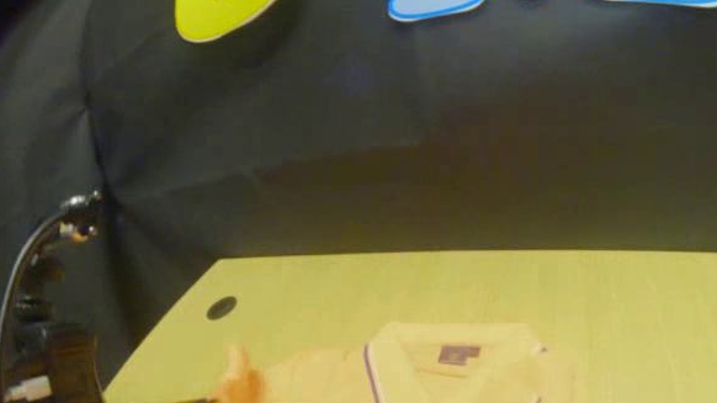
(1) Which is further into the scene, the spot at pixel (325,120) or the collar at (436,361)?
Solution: spot at pixel (325,120)
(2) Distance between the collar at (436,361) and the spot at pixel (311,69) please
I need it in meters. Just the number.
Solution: 0.432
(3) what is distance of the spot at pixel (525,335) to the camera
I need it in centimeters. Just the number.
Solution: 32.7
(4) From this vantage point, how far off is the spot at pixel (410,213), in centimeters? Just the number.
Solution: 53.2
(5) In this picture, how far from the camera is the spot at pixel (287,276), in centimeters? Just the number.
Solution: 59.1
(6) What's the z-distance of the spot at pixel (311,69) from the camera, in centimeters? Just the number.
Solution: 50.7
